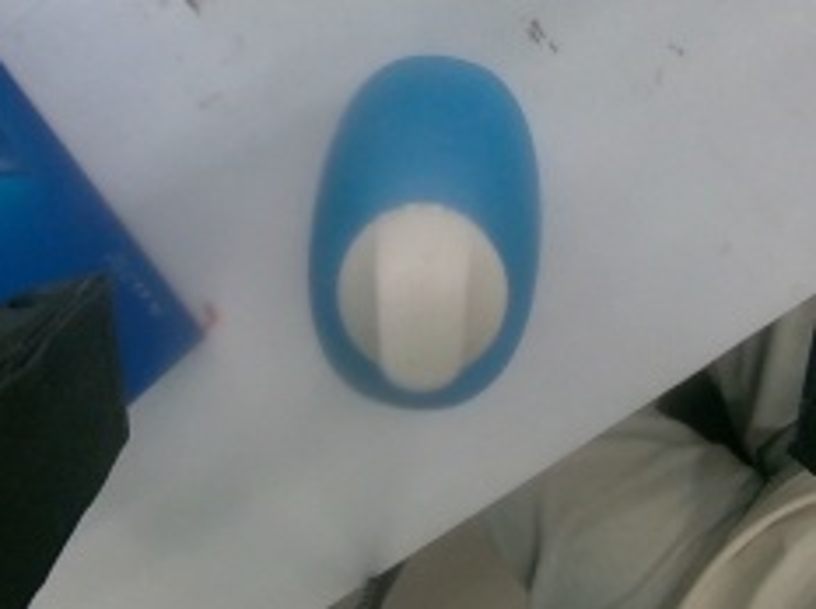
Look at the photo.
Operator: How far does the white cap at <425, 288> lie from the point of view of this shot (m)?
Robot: That's 0.139 m.
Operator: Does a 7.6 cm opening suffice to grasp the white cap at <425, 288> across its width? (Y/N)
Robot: Y
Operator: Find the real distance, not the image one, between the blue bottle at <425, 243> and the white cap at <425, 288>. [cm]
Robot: Somewhere around 0.9 cm.
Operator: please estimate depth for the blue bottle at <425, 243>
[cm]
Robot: Roughly 14.1 cm.
